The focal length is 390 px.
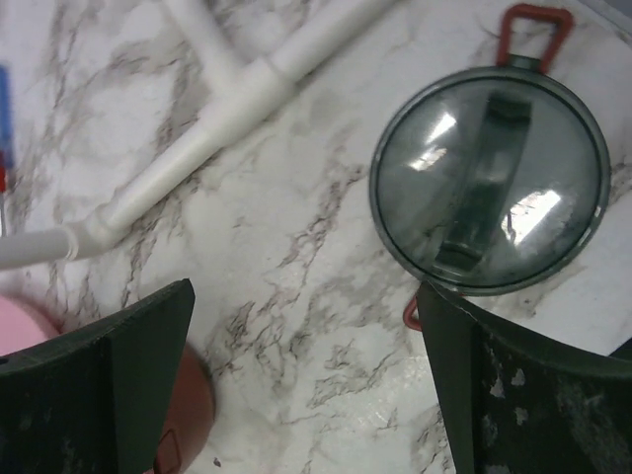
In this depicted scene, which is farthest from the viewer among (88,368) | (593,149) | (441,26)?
(441,26)

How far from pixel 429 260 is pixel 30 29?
412 millimetres

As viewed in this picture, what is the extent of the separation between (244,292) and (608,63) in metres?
0.29

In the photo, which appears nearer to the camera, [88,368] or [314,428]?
[88,368]

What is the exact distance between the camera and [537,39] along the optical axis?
0.769ft

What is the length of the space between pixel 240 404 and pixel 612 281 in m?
0.30

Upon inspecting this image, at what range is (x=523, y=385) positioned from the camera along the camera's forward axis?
0.07 meters

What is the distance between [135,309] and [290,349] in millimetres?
225

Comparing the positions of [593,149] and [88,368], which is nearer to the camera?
[88,368]

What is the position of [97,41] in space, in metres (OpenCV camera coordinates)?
(-0.194, -0.173, 0.334)

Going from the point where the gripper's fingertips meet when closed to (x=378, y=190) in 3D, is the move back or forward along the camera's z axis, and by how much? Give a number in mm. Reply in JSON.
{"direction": "forward", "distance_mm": 130}

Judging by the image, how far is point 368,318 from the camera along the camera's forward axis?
29.7 cm

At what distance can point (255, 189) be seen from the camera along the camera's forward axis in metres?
0.31

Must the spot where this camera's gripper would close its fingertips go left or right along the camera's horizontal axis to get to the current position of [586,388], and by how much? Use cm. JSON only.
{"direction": "right", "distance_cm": 4.4}

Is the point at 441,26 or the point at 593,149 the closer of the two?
the point at 593,149

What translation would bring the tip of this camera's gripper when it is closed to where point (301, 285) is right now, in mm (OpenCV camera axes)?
(-8, 17, 161)

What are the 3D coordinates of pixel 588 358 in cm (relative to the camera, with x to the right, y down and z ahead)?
(5.2, 2.3, 7.3)

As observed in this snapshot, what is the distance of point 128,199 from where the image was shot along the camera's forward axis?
316mm

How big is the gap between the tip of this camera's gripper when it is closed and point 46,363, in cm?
8.9

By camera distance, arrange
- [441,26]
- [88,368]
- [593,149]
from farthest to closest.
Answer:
1. [441,26]
2. [593,149]
3. [88,368]

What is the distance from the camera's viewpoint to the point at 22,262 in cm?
28.0

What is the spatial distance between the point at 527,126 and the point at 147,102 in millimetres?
291

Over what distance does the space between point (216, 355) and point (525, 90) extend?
312mm

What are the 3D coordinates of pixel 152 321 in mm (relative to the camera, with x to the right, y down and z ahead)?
(-49, 24, 113)

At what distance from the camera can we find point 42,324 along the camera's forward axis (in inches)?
14.88

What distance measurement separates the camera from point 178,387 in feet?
1.01

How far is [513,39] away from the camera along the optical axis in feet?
0.78
